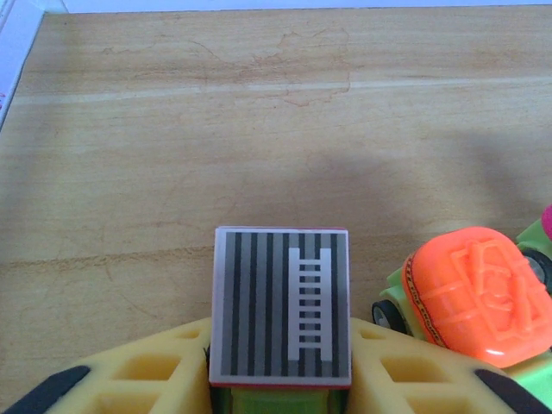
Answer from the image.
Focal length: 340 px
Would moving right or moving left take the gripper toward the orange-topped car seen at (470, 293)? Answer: Right
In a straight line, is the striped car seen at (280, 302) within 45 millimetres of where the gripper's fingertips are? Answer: Yes
